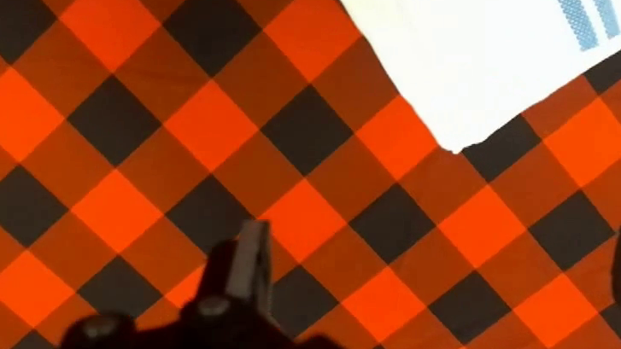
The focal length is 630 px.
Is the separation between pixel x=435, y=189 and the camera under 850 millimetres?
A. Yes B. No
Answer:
A
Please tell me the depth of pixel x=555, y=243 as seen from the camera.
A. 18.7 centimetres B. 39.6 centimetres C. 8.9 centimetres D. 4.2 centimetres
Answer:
B
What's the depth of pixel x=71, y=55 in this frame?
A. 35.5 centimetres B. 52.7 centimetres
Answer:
A
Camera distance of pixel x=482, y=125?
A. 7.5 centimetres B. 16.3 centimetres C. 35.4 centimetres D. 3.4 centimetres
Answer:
C
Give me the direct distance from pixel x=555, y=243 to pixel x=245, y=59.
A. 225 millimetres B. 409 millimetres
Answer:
A
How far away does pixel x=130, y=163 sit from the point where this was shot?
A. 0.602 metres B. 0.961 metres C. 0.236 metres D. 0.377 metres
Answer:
D
